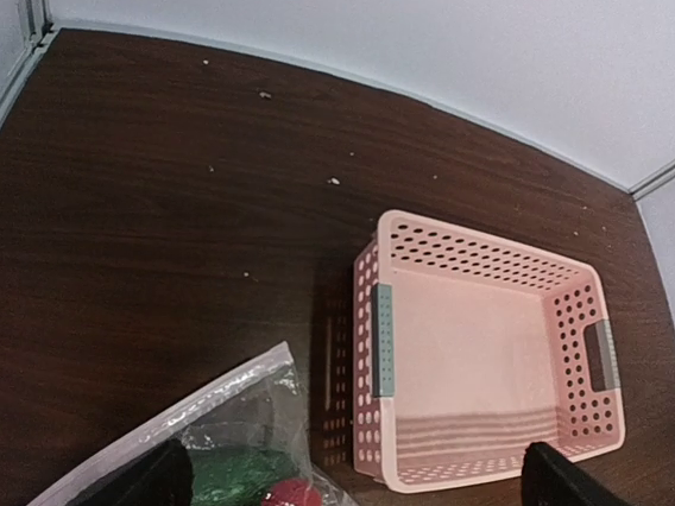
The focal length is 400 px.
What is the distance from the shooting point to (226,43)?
0.451 metres

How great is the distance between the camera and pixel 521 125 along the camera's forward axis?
60.8 cm

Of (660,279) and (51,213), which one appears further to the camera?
(660,279)

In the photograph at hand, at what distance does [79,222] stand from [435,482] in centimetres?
34.5

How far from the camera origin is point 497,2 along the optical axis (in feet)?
1.342

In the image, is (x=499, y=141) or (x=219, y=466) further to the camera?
(x=499, y=141)

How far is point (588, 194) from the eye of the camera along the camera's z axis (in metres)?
0.639

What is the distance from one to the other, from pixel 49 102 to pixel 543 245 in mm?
636

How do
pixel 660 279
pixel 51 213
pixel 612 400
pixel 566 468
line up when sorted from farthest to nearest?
pixel 660 279 → pixel 612 400 → pixel 51 213 → pixel 566 468

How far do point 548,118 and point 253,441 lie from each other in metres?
0.647

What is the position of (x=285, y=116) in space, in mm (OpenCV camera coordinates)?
(-58, -152, 428)

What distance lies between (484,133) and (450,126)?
0.222ft

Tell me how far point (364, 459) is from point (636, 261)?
26.48 inches

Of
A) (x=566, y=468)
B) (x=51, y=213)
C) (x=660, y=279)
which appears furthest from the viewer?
(x=660, y=279)

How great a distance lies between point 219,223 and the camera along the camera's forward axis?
34.5 cm

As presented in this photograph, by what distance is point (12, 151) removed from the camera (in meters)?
0.291

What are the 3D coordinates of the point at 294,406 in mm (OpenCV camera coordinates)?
(-31, 106, 262)

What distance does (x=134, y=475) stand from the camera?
0.070 m

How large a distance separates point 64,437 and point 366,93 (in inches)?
19.68

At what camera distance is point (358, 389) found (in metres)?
0.308

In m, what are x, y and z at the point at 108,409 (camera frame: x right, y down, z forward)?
(-0.170, 0.114, 0.248)

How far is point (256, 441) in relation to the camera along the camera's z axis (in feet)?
0.797

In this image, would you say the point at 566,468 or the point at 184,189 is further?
the point at 184,189
